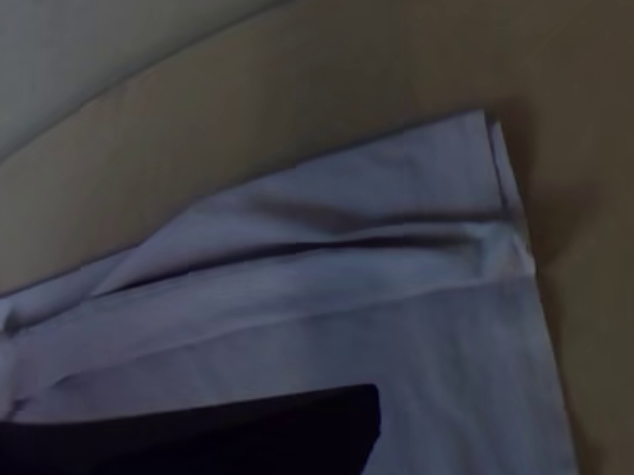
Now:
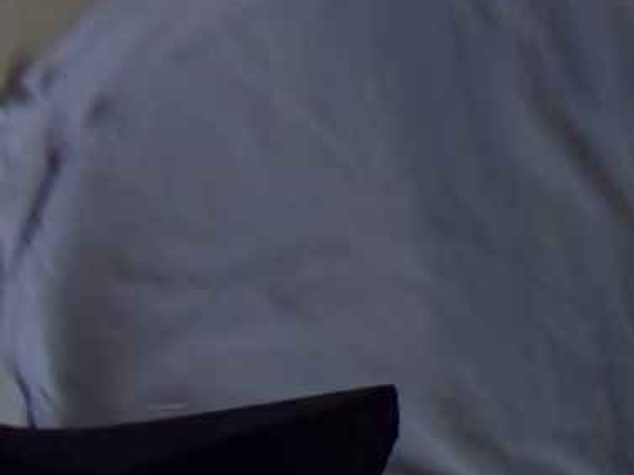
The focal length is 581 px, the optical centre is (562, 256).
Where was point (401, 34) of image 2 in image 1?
hidden
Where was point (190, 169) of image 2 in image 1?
hidden
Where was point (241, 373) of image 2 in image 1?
out of view
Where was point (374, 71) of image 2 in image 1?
hidden
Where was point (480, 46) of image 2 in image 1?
[417, 426]
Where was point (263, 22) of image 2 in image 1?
[225, 359]
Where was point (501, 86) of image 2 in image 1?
[436, 463]
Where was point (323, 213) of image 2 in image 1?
out of view
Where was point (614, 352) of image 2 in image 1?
out of view
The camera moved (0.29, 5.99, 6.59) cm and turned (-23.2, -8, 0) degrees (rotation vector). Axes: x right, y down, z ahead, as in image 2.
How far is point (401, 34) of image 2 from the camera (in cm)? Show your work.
Same point in image 1: hidden, so can't triangulate
Estimated depth ≈ 25.3 cm
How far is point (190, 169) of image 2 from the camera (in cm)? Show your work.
Same point in image 1: hidden, so can't triangulate
Estimated depth ≈ 28.7 cm
